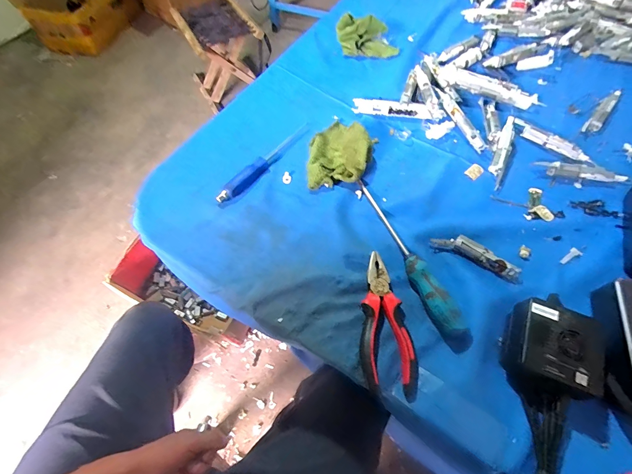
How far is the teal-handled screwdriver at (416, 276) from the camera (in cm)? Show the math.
Edge pixels: (361, 181), (467, 349)
True size parallel to the image plane: about 24.7 cm
Size in pixels = sqrt((467 - 361)^2 + (349 - 181)^2) = 199 px
Focal length: about 330 px
Depth = focal length * true size / size in pixels = 330 * 24.7 / 199 = 41.0 cm
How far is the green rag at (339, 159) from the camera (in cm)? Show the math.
Edge pixels: (337, 121), (337, 182)
True size parallel to the image plane: about 9.0 cm
Size in pixels = 182 - 121 = 61 px
Depth = focal length * true size / size in pixels = 330 * 9.0 / 61 = 48.7 cm
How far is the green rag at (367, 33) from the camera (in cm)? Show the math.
Edge pixels: (341, 48), (399, 49)
True size parallel to the image plane: about 10.5 cm
Size in pixels = sqrt((399 - 341)^2 + (49 - 48)^2) = 58 px
Depth = focal length * true size / size in pixels = 330 * 10.5 / 58 = 59.7 cm
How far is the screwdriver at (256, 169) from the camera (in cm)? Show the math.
Edge pixels: (217, 202), (306, 127)
True size parallel to the image plane: about 17.1 cm
Size in pixels = sqrt((306 - 217)^2 + (202 - 127)^2) = 116 px
Depth = focal length * true size / size in pixels = 330 * 17.1 / 116 = 48.6 cm
